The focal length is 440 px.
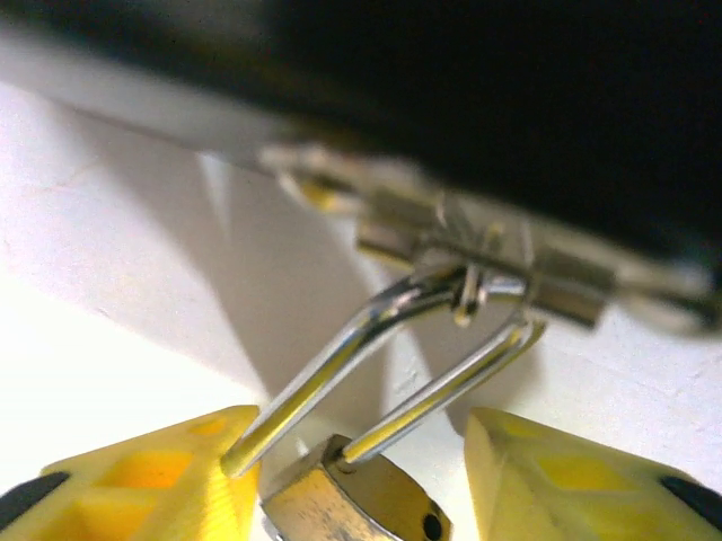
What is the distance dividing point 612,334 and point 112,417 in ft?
0.405

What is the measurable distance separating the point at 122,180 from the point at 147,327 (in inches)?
1.54

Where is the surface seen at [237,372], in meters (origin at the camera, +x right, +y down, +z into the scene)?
(-0.029, 0.026, 0.108)

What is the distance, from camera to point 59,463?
0.222ft

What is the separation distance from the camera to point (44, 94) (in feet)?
0.392

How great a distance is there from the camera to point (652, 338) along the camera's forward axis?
88 millimetres

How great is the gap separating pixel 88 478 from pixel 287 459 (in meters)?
0.051

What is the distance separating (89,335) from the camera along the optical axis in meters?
0.118

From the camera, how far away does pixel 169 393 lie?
0.113 metres

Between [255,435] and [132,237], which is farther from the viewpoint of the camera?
[132,237]

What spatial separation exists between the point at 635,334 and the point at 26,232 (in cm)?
15.5

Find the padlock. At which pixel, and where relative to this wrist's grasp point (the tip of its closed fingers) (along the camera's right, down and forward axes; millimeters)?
[355, 505], offset (-2, 8, -16)

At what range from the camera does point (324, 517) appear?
8.2 centimetres

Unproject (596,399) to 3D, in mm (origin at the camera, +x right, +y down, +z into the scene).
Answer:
(49, 27, 91)

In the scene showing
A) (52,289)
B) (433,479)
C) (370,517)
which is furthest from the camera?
(52,289)

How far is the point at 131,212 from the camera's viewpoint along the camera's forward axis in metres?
0.115

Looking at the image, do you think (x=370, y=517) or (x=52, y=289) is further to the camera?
(x=52, y=289)

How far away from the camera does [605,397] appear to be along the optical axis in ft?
0.296
